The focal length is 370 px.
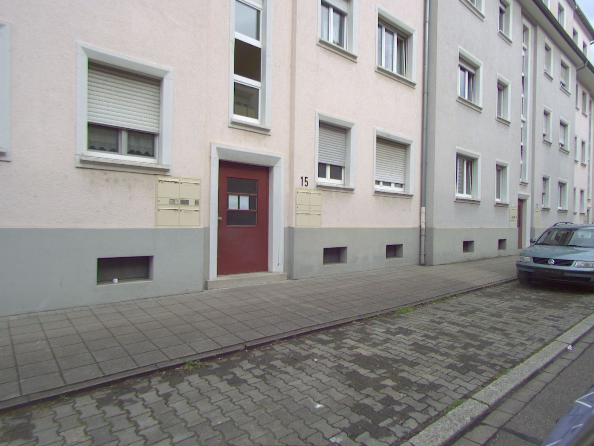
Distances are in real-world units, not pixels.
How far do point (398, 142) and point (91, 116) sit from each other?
789cm

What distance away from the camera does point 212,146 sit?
660 centimetres

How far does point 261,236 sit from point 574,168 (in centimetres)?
2094

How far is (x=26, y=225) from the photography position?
187 inches

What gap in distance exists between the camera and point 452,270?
32.2 feet

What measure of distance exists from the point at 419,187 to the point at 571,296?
4.59 m

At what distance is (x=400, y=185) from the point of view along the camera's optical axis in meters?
11.0

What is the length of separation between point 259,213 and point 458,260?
729 cm

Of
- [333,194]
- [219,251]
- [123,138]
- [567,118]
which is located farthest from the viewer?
[567,118]

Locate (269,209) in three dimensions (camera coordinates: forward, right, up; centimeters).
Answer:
(770, -58, 27)

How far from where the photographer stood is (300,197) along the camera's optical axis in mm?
7889

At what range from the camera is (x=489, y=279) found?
888cm

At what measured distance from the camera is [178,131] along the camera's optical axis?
608cm

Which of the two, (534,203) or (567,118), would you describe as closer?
(534,203)

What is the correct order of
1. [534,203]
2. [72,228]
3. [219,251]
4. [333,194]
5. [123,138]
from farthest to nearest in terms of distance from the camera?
[534,203] > [333,194] > [219,251] > [123,138] > [72,228]

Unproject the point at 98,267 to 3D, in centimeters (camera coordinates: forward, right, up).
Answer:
(546, -297, -64)

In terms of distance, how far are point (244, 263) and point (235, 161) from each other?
6.42ft

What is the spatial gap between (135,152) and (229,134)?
1.74m

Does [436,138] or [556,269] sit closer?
[556,269]

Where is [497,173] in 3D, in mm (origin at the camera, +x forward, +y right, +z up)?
(13825, 7459, 1782)

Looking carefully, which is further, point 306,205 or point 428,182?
point 428,182

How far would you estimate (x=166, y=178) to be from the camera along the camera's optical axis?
5970 mm

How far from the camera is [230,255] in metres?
7.15
